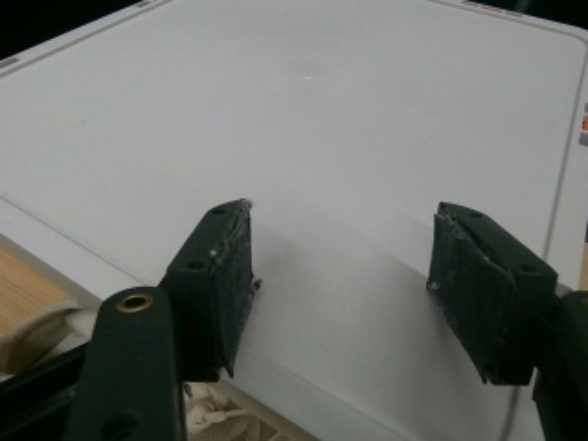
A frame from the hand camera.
Input: Which one is closer up, the white lid located at <289, 138> or point <460, 85>?
Output: white lid located at <289, 138>
Input: Which one is closer up, point <456, 138> or point <100, 278>?
Output: point <100, 278>
Input: Which one is closer up, point <177, 101> or point <440, 28>?
Output: point <177, 101>
Input: Which one is closer up, point <22, 221> or point <469, 373>?
Output: point <469, 373>
